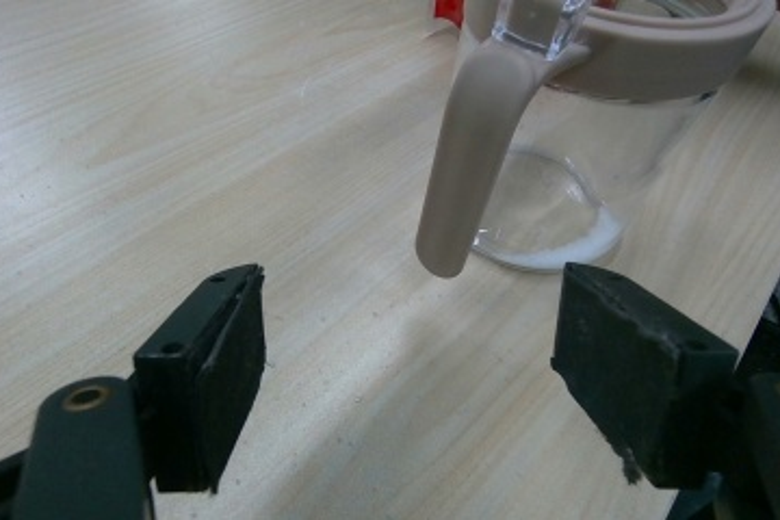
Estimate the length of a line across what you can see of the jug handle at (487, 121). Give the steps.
Physical size ≈ 6.2 cm
Edge pixels: (416, 245), (528, 53)
Apparent size = √((528 − 416)² + (245 − 53)²) = 222 px
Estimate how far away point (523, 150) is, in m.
0.142
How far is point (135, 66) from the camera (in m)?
0.252
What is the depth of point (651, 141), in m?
0.135
